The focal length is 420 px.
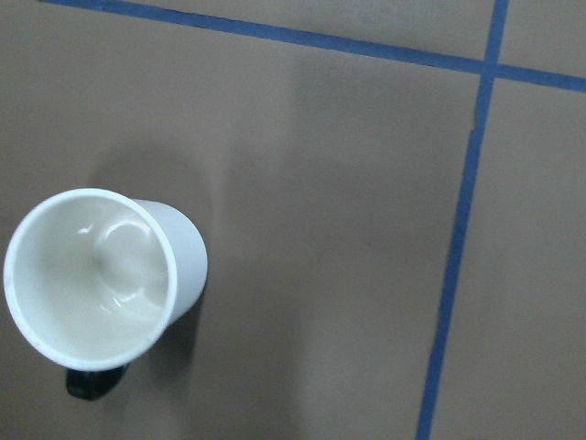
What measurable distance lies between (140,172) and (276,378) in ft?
0.59

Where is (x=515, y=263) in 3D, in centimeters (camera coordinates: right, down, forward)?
(15.7, 3.2, 29.9)

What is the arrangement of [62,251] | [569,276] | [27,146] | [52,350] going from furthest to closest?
[27,146], [569,276], [62,251], [52,350]

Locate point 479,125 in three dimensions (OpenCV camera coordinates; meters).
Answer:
(0.131, -0.066, 0.300)

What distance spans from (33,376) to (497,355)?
1.121ft

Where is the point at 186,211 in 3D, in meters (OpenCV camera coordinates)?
(-0.080, -0.005, 0.313)

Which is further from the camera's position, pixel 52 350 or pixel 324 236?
pixel 324 236

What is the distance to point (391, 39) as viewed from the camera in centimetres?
30.4

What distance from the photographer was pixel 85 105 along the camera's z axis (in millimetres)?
317

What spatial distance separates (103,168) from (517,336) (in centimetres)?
32.4

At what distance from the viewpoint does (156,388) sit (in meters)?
0.31

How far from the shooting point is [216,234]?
0.31 m

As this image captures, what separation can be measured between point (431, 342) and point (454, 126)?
0.15 m

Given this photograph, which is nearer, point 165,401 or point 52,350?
point 52,350

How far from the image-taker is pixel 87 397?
0.25 meters

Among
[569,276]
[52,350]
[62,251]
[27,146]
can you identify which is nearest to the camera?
[52,350]

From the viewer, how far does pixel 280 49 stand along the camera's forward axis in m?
0.31

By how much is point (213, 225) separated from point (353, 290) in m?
0.11

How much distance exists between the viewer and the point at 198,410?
1.018 ft

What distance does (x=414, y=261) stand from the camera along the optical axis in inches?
11.91

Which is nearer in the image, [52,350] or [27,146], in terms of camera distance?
[52,350]

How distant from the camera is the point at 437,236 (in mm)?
302

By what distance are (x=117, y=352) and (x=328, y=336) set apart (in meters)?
0.14
